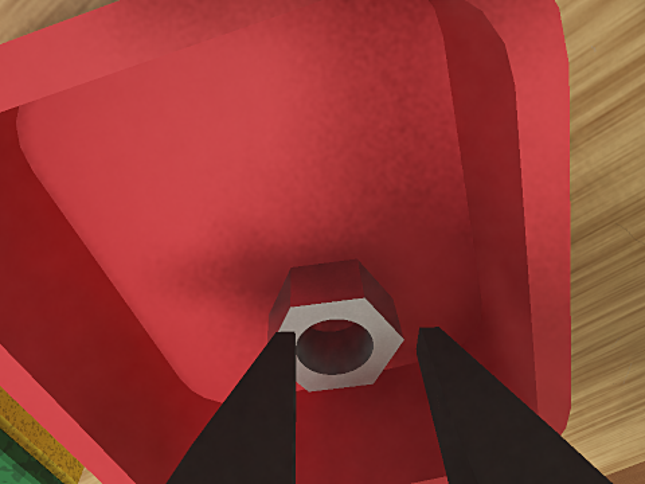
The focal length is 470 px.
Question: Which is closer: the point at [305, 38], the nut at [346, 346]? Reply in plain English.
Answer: In this photo, of the point at [305, 38] and the nut at [346, 346], the one closer to the camera is the point at [305, 38].

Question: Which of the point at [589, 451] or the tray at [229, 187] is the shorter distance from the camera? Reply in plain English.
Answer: Between the tray at [229, 187] and the point at [589, 451], the nearer to the camera turns out to be the tray at [229, 187].

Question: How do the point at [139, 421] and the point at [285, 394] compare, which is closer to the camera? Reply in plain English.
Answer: Comparing the point at [139, 421] with the point at [285, 394], the nearer to the camera is the point at [285, 394].

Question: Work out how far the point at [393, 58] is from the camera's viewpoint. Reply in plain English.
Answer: Seen from the camera, the point at [393, 58] lies at a depth of 101 mm.

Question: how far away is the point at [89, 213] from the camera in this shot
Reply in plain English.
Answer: In camera coordinates, the point at [89, 213] has a depth of 117 mm.

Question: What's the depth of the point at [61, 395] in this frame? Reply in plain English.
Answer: The range from the camera to the point at [61, 395] is 100 mm.

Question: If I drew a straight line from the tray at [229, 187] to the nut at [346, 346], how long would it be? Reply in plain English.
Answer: Going straight from the tray at [229, 187] to the nut at [346, 346] covers 58 mm.

